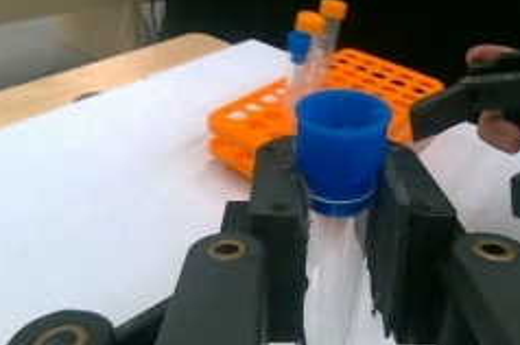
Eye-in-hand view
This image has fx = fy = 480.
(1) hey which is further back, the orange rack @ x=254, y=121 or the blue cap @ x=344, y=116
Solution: orange rack
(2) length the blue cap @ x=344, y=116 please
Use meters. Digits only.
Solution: 0.03
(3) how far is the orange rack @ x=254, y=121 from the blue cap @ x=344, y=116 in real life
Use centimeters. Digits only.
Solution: 29
